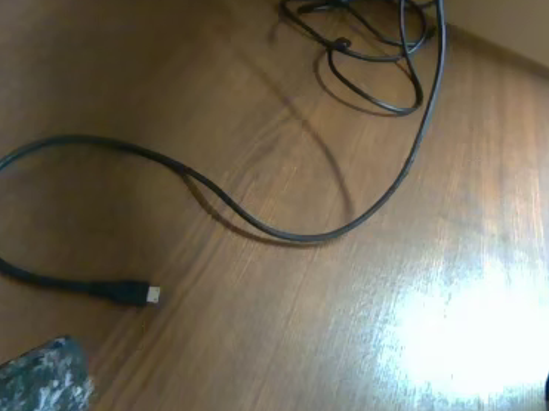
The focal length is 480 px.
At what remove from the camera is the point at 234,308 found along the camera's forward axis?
0.353m

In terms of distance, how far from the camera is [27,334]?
1.034 feet

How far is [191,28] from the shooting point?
56.1 cm

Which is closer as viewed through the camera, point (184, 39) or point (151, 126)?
point (151, 126)

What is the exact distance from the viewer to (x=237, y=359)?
12.98 inches

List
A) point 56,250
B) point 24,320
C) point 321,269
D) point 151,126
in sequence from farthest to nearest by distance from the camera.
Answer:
point 151,126
point 321,269
point 56,250
point 24,320

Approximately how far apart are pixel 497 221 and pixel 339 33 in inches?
12.79

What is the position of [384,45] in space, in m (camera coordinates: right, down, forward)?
(0.150, -0.219, 0.639)

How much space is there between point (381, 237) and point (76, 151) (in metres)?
0.268

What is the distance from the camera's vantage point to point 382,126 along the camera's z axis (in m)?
0.525

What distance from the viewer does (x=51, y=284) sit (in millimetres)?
336

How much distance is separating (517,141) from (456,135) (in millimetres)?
91

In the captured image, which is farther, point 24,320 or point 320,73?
point 320,73

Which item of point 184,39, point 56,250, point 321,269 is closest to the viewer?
point 56,250

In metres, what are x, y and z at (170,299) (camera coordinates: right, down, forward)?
(-0.071, 0.066, 0.348)

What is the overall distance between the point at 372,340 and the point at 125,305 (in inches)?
7.02

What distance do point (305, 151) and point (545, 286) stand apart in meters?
0.262

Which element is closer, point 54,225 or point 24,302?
point 24,302

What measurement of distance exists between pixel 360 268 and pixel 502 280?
13.9 centimetres

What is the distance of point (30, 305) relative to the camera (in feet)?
1.071

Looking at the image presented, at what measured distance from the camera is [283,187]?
437 millimetres

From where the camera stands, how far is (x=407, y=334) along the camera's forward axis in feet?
1.201

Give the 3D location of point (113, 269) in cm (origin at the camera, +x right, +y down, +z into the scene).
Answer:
(-11.2, 4.5, 35.3)
